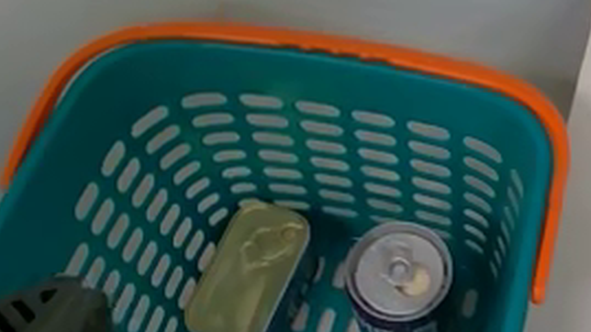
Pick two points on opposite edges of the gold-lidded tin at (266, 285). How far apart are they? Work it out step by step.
True size ≈ 6.4 cm
Opposite edges: (211, 260), (299, 300)
Size in pixels = sqrt((299 - 211)^2 + (300 - 260)^2) = 97 px
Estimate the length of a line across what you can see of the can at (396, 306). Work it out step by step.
True size ≈ 4.4 cm
Opposite edges: (355, 308), (443, 305)
Size in pixels = sqrt((443 - 355)^2 + (308 - 305)^2) = 88 px
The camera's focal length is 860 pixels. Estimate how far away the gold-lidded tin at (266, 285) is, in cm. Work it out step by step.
Distance from the camera = focal length * true size / size in pixels = 860 * 6.4 / 97 = 56.7 cm
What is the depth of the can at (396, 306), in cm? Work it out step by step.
Distance from the camera = focal length * true size / size in pixels = 860 * 4.4 / 88 = 43.0 cm
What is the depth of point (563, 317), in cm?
44.1
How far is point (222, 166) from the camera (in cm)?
57.5
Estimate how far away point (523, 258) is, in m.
0.386
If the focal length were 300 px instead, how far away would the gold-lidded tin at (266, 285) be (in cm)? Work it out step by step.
Distance from the camera = focal length * true size / size in pixels = 300 * 6.4 / 97 = 19.8 cm
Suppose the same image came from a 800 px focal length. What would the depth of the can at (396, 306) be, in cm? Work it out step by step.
Distance from the camera = focal length * true size / size in pixels = 800 * 4.4 / 88 = 40.0 cm
